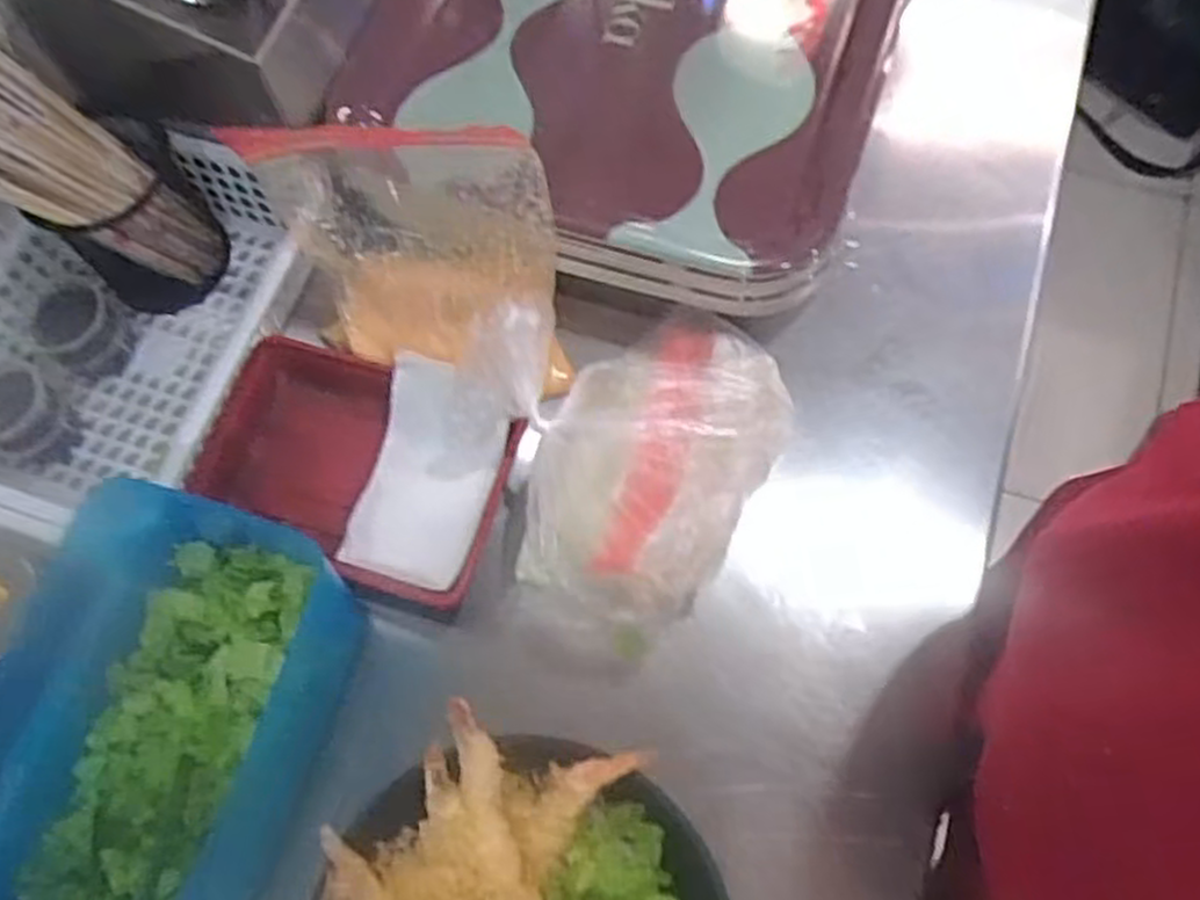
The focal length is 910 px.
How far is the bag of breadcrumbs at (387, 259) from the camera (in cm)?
49.7
